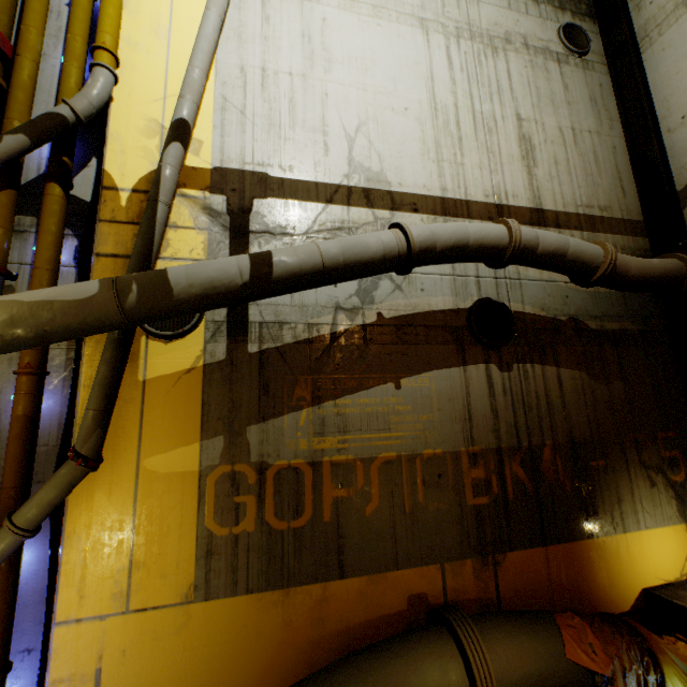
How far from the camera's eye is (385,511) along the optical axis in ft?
14.7

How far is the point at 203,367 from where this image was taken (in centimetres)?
431

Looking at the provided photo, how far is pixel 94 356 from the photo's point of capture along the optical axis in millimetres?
4055

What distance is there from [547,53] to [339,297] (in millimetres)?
7244

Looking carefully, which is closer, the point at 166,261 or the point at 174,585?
the point at 174,585

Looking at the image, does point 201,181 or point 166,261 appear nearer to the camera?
point 166,261

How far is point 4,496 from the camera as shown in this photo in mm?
3627

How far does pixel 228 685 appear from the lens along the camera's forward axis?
146 inches

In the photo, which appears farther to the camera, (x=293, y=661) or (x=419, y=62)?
(x=419, y=62)

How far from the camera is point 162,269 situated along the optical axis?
10.9ft

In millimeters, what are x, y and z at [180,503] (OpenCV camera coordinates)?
(-1873, 1849, 3957)

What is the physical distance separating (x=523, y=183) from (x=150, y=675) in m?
8.70

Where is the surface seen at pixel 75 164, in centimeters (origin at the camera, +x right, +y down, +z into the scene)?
(-381, -254, 488)

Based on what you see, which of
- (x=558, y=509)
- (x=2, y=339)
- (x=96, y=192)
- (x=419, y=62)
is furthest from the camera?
(x=419, y=62)

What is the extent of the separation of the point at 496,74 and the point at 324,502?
8.23 meters

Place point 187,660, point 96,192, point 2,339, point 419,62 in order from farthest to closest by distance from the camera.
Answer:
point 419,62 > point 96,192 > point 187,660 > point 2,339

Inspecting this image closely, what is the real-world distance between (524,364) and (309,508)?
12.8ft

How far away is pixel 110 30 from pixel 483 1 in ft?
23.0

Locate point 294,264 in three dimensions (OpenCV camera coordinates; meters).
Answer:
(-0.51, -0.82, 3.58)

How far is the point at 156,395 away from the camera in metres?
4.12

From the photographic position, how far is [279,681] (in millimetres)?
3838

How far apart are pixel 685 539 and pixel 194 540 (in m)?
7.41

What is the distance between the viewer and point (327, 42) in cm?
583
